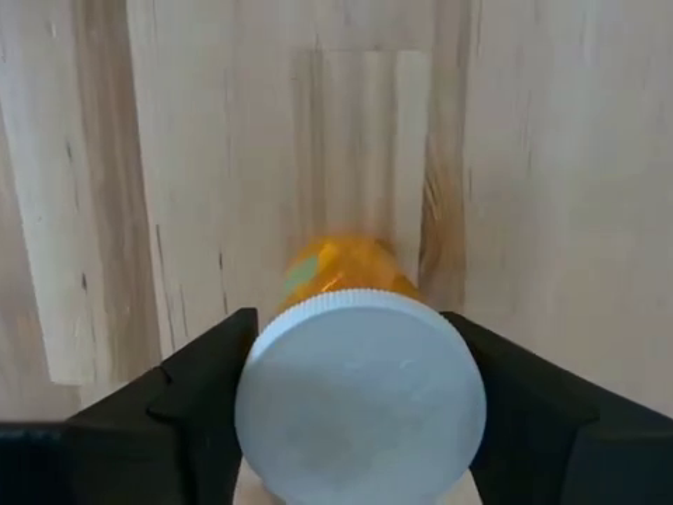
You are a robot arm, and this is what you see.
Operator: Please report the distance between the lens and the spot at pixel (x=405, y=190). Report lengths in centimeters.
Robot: 14.2 centimeters
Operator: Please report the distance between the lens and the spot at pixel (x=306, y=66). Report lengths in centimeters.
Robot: 13.3 centimeters
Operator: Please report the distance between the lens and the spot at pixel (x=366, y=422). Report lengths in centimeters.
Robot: 8.0 centimeters
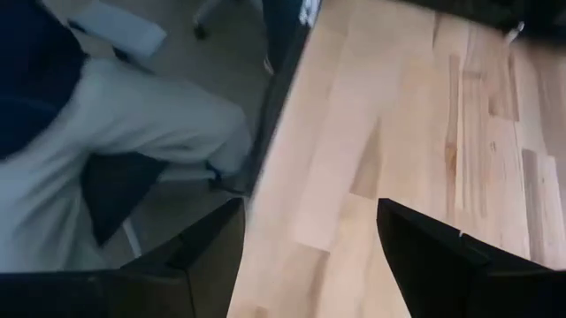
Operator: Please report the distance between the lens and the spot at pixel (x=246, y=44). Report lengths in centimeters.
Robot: 129.8 centimeters
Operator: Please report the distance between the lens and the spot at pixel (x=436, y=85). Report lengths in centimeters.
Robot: 40.9 centimeters
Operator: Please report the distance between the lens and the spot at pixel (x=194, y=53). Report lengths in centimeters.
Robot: 125.2 centimeters
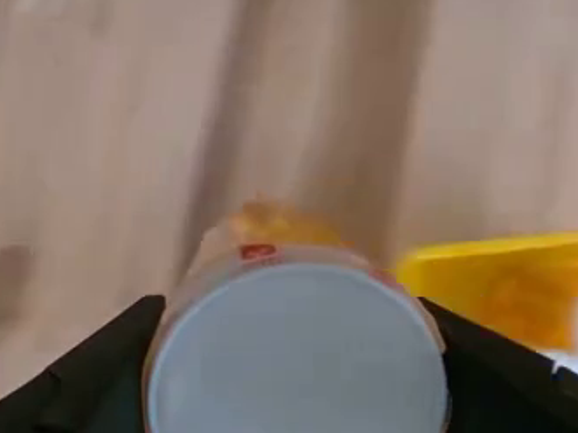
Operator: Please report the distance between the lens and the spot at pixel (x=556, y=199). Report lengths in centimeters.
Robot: 26.8 centimeters
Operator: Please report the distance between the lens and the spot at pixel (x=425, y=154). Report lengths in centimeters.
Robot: 25.6 centimeters
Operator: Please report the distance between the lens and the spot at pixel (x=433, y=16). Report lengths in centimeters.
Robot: 26.0 centimeters
